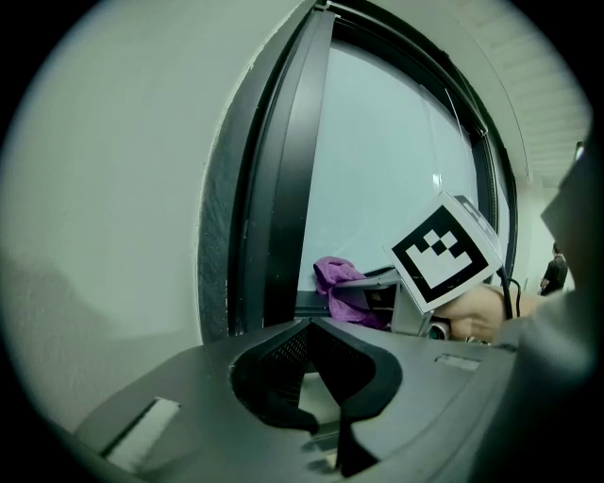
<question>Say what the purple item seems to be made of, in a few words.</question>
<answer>Soft fabric</answer>
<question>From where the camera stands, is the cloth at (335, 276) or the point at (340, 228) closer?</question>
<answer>The cloth at (335, 276)</answer>
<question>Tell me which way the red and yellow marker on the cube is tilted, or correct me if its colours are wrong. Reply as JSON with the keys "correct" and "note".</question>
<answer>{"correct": false, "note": "The marker on the cube is black and white, not red and yellow."}</answer>
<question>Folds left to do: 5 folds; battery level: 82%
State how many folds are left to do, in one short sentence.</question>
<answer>There are 5 folds left to do.</answer>
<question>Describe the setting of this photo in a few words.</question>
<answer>Indoors, beside a dark-framed window or glass panel</answer>
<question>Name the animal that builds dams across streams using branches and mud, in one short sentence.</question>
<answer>The beaver builds dams from branches and mud.</answer>
